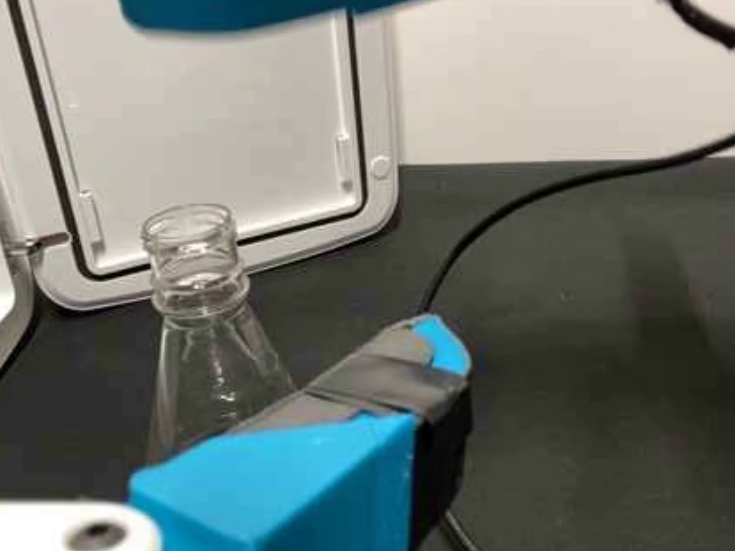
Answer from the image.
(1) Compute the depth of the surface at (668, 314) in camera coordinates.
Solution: Around 0.454 m.
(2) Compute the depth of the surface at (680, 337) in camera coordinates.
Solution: Around 0.433 m.
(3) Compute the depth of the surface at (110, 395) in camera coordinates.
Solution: Around 0.424 m.
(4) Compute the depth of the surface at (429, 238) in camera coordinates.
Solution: Around 0.573 m.
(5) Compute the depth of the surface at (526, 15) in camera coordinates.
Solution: Around 0.630 m.
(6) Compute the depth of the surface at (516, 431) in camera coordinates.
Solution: Around 0.372 m.
